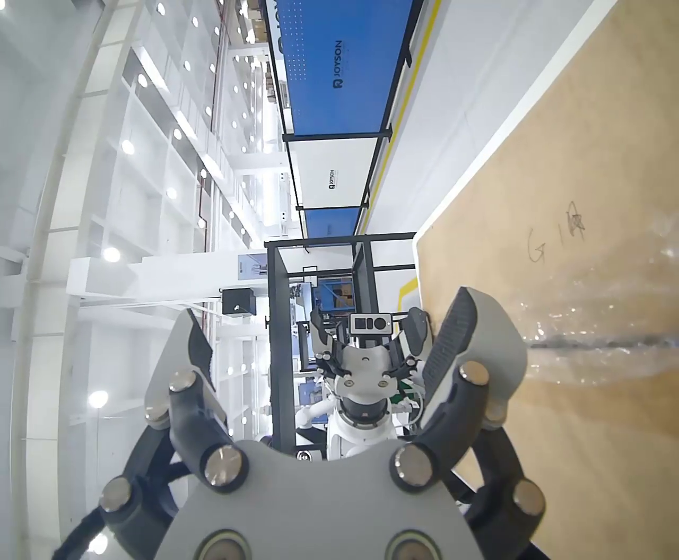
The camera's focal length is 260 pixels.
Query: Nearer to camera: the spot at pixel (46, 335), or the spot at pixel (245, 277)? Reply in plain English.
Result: The spot at pixel (46, 335), it seems.
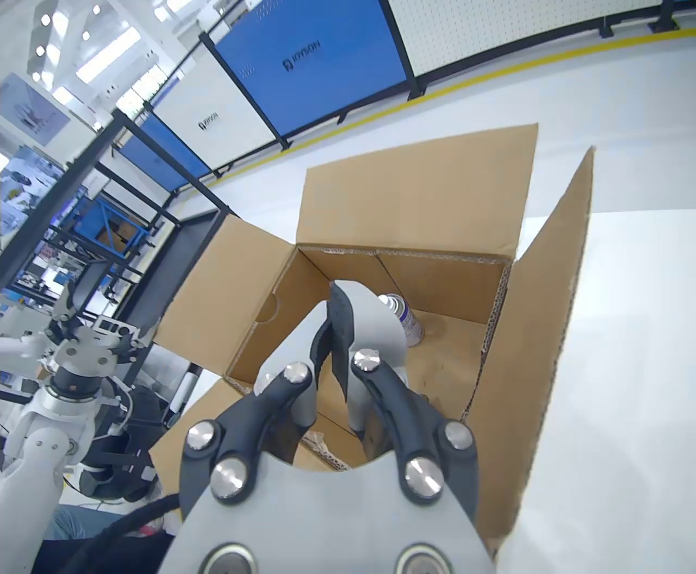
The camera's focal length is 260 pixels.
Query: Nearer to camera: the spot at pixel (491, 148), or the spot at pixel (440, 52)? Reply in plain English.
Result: The spot at pixel (491, 148), it seems.
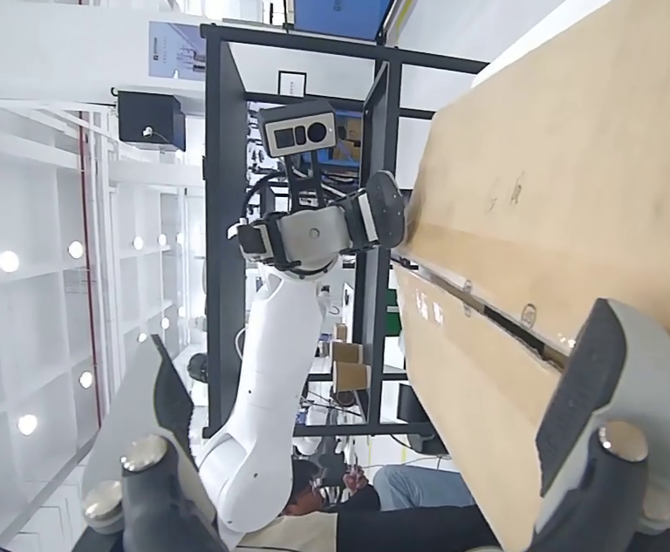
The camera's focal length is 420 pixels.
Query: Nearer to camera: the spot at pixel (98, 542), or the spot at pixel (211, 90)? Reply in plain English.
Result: The spot at pixel (98, 542), it seems.
